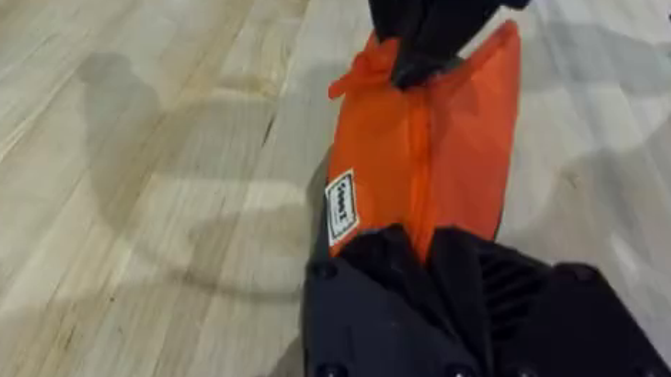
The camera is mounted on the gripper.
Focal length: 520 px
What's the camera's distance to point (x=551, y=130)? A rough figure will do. About 41 centimetres.
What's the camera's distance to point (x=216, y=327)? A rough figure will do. About 24 centimetres.
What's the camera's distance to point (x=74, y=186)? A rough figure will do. About 28 centimetres.
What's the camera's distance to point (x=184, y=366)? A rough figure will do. About 22 centimetres.
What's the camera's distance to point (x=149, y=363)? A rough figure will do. About 22 centimetres.
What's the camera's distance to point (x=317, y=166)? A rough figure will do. About 33 centimetres.
